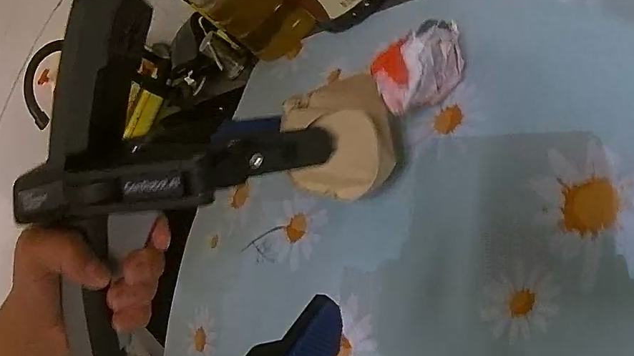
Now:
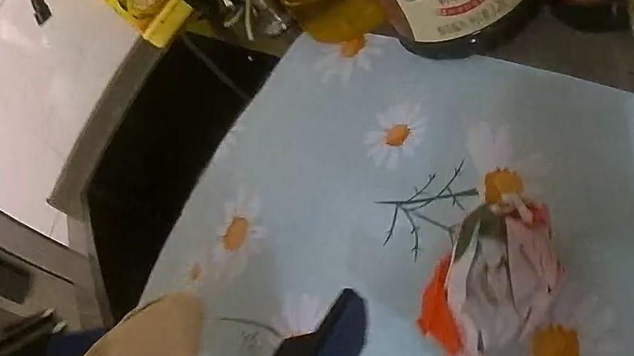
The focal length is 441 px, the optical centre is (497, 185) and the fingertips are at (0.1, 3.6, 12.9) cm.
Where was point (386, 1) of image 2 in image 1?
out of view
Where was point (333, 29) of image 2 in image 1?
[277, 47]
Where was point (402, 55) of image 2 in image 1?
[327, 38]
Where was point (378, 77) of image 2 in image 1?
[315, 57]
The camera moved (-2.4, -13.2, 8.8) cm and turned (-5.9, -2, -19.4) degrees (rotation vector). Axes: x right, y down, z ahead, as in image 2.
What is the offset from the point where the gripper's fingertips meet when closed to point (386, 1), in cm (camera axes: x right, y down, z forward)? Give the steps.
Same point in image 1: out of view, so can't triangulate
Estimated depth: about 21.4 cm
Right of the camera: about -5.9 cm
Down from the camera: about -9.8 cm
From the fingertips = (right, down, depth) - fingertips = (-5.9, -9.8, 21.4) - (0.1, 3.6, 12.9) = (-6.0, -13.4, 8.5) cm
Between the fingers? no
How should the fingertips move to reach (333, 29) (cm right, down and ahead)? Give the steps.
Same point in image 1: (277, 47)
Lens distortion: too large to triangulate
Estimated depth: about 29.4 cm
Right of the camera: about -12.1 cm
Down from the camera: about -11.4 cm
From the fingertips = (right, down, depth) - fingertips = (-12.1, -11.4, 29.4) - (0.1, 3.6, 12.9) = (-12.2, -15.0, 16.5) cm
Between the fingers? no
